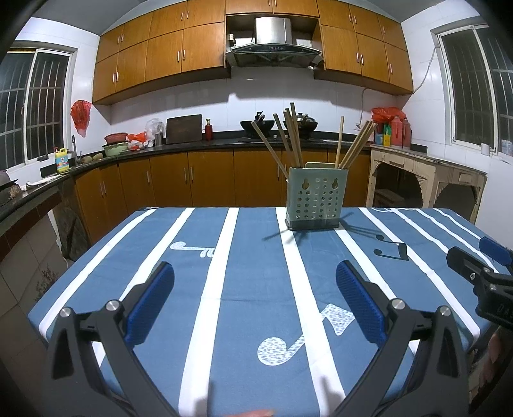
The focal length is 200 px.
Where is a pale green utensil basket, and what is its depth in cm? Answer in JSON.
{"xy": [316, 187], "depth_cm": 41.0}
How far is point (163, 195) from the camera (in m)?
1.64
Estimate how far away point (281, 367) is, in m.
0.16
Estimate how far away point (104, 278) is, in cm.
26.2
